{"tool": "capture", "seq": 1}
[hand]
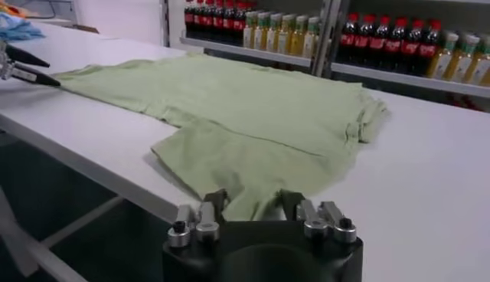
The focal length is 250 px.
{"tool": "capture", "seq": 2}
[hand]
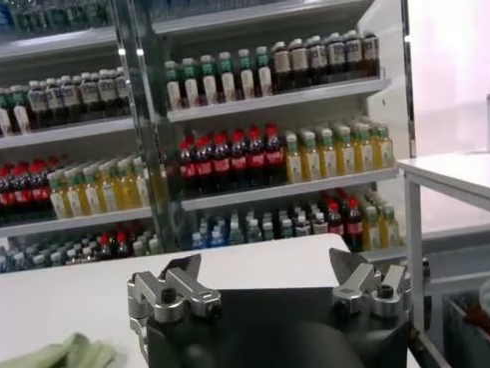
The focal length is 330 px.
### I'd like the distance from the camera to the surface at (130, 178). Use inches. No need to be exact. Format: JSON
{"estimate_in": 54}

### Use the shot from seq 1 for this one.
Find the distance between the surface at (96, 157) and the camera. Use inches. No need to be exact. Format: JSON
{"estimate_in": 11}

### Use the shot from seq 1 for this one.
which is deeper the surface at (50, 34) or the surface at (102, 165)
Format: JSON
{"estimate": "surface at (50, 34)"}

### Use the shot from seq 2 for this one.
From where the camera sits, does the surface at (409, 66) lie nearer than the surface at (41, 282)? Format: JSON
{"estimate": false}

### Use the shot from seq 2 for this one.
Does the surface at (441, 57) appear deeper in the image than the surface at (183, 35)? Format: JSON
{"estimate": true}

